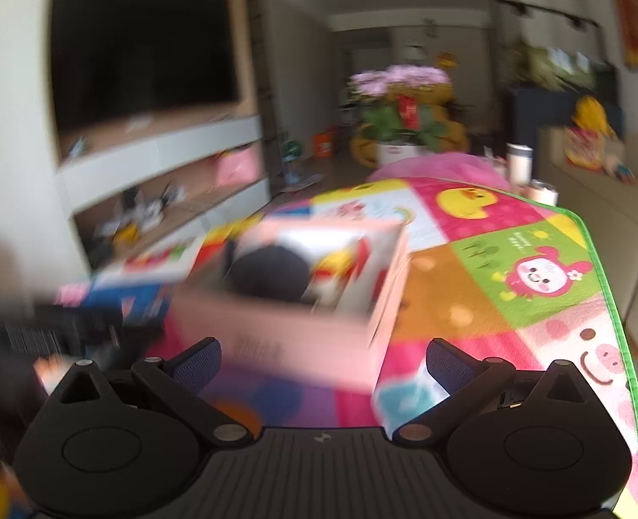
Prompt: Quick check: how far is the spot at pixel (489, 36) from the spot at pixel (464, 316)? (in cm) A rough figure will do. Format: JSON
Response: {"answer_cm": 543}

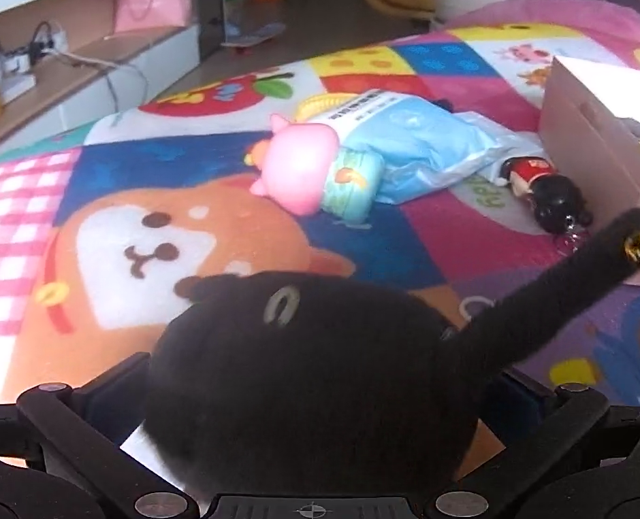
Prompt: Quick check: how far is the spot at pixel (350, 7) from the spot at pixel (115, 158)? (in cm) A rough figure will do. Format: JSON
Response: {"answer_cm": 353}

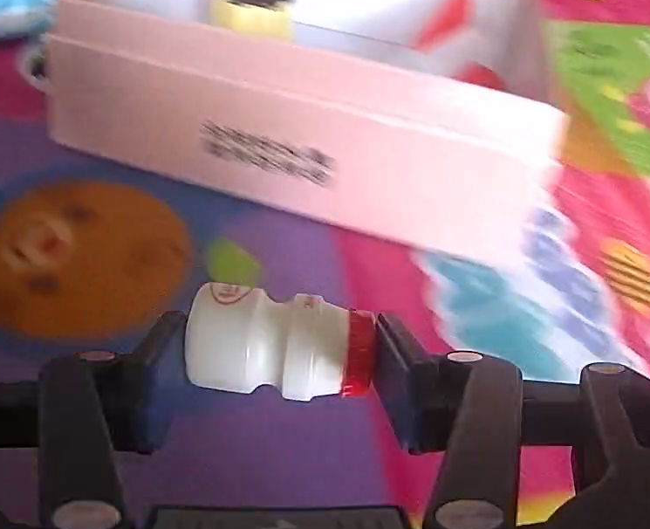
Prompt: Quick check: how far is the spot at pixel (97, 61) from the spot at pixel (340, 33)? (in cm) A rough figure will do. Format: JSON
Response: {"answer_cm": 19}

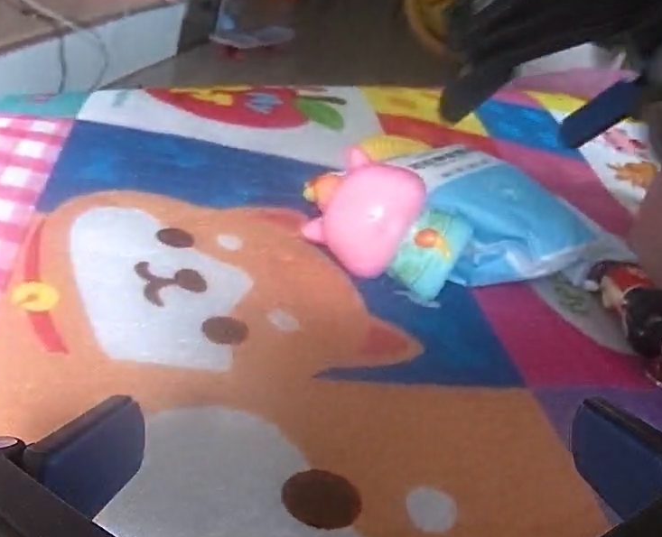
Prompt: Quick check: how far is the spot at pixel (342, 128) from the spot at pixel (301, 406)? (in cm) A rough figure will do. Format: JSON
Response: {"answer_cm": 26}

